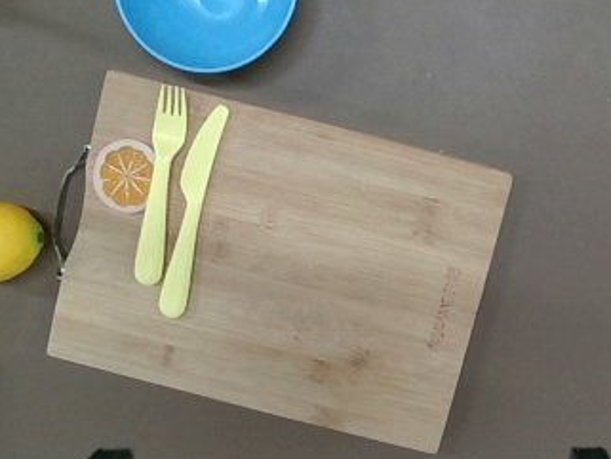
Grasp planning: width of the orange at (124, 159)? Around 4.7 cm
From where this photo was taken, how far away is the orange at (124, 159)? Around 58.1 cm
